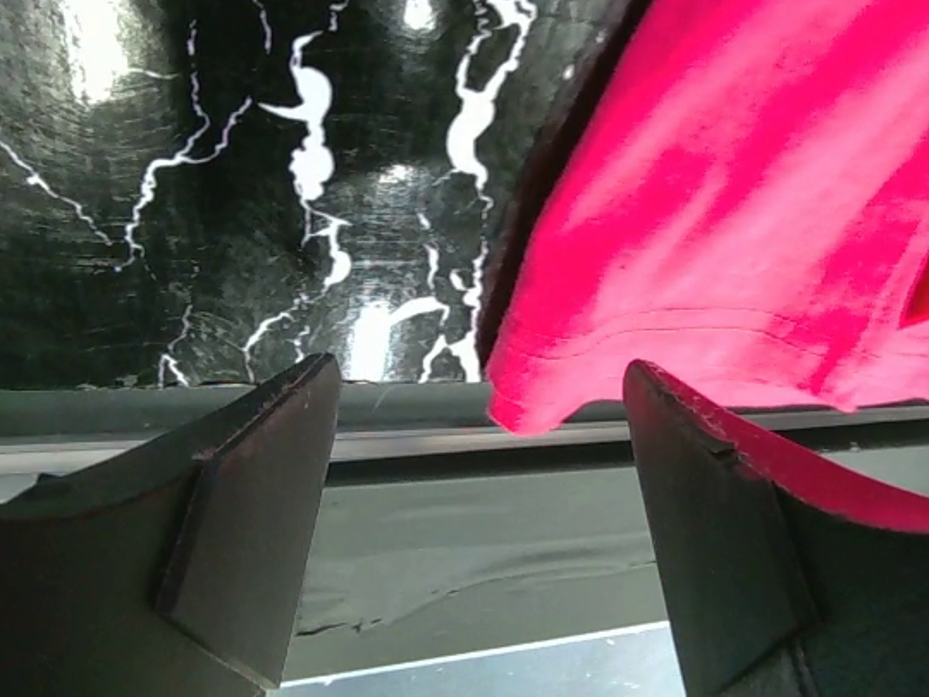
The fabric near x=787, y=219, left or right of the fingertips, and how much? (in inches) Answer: 3.1 inches to the right
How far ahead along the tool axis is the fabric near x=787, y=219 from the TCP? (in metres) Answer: 0.044 metres
